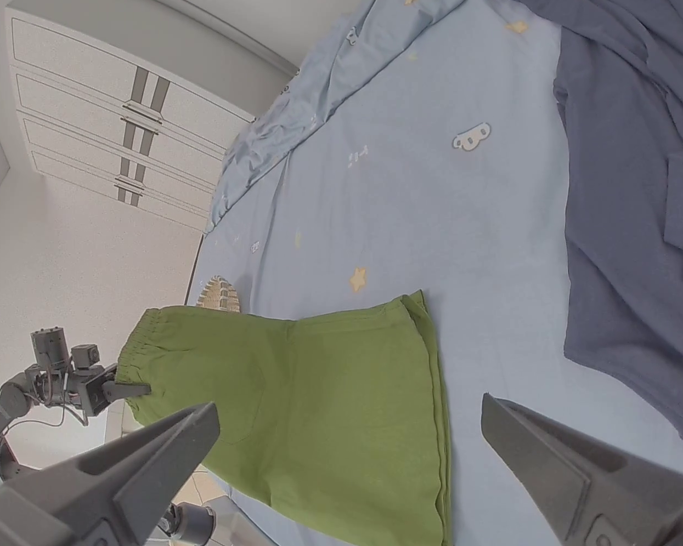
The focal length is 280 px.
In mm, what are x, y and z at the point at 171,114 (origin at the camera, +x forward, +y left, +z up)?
(1264, 914, 850)

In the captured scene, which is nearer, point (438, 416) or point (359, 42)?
point (438, 416)

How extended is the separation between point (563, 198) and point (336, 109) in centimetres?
57.9

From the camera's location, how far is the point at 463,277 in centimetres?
27.2

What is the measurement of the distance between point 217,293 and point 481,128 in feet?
2.439

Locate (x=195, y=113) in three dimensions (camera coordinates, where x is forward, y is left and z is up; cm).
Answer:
(127.2, 77.3, 83.5)

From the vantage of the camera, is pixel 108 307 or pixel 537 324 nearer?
pixel 537 324

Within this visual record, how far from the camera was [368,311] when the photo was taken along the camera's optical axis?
1.130 ft

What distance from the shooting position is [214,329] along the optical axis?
1.363ft

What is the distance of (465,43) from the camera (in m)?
0.352

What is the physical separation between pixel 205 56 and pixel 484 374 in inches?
68.96

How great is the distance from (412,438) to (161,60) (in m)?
1.657

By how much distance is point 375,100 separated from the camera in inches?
20.02

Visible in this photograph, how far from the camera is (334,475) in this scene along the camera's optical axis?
11.70 inches

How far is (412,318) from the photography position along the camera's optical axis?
291mm

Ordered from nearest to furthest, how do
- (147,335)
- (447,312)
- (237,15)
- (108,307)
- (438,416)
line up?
(438,416) < (447,312) < (147,335) < (237,15) < (108,307)

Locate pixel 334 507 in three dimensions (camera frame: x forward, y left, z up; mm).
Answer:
(264, 8, -263)

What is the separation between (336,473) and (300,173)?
619 mm

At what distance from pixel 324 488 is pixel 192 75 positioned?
1.620 m

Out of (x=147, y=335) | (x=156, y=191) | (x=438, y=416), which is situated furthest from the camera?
(x=156, y=191)

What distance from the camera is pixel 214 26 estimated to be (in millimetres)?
1207

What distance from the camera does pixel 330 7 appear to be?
114.1cm

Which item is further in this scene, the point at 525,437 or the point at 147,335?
the point at 147,335
